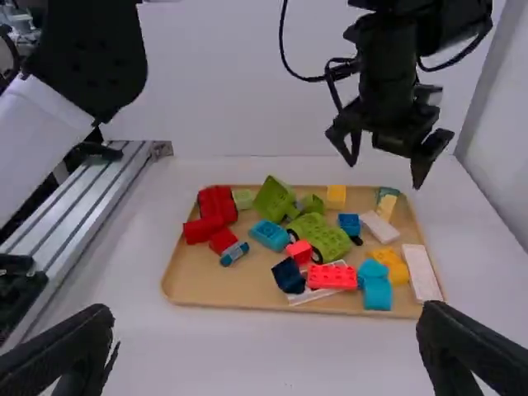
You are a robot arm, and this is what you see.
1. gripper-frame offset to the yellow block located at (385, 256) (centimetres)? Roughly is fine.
Shift 17 cm to the right, 20 cm down and 31 cm forward.
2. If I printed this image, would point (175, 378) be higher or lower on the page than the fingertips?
Point (175, 378) is lower in the image.
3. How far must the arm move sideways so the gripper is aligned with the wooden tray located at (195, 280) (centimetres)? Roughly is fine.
Should be 10 cm to the left.
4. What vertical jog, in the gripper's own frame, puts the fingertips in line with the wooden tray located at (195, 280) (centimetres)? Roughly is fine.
In the end effector's frame, the vertical correction needed to align with the wooden tray located at (195, 280) is 23 cm down.
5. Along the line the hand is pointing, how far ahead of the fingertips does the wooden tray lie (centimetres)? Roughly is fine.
30 cm forward.
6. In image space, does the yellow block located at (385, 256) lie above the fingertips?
Yes.
